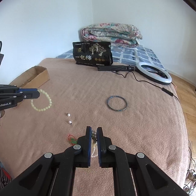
Query: Of the spot at (59, 92) and the spot at (53, 125), is the latter farther from the camera?
Result: No
Query: Of the spot at (166, 136) and the spot at (29, 45), is the latter farther from the camera?
Result: Yes
Query: Of the spot at (102, 126) and the spot at (56, 152), is the latter farther from the camera?
Result: No
Query: For this image, determine the depth of the spot at (102, 146). I need it in centimeters.
Result: It's about 7.4 centimetres away.
Query: how far away is the spot at (29, 45) from the spot at (102, 146)
I need it in centimeters.
Result: Best guess: 79.3 centimetres.
